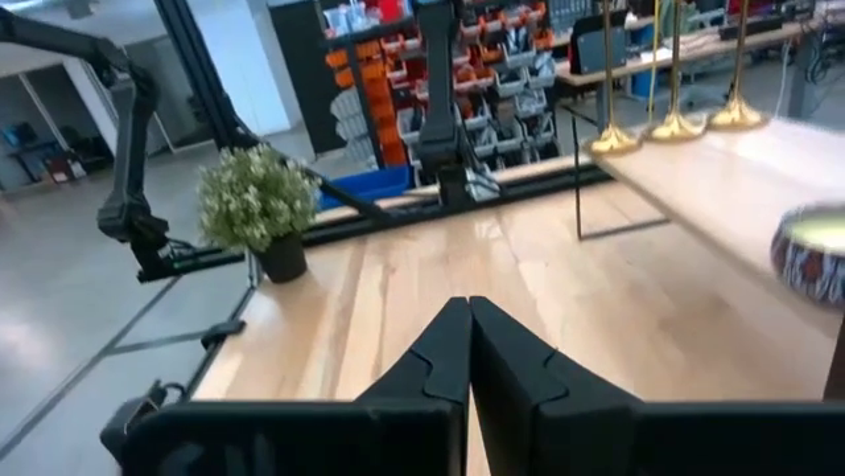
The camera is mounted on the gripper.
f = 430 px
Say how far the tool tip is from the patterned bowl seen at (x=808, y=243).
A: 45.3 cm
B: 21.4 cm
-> B: 21.4 cm
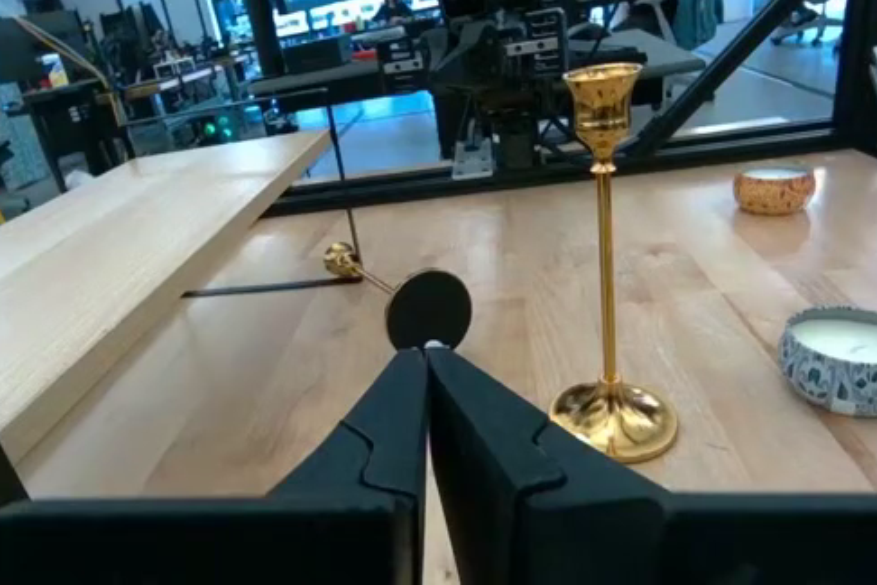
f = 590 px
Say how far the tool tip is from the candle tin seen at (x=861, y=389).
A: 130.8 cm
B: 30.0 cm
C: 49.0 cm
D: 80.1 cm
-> B: 30.0 cm
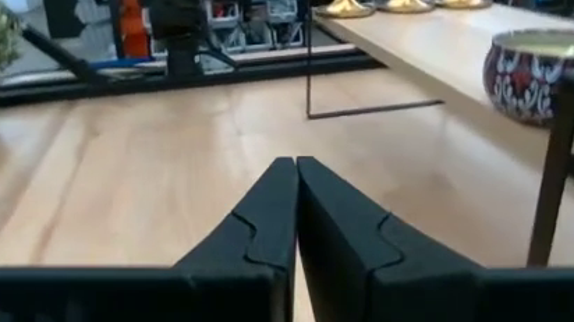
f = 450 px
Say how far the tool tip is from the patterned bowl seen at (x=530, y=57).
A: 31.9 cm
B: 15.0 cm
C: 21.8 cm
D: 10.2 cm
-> B: 15.0 cm
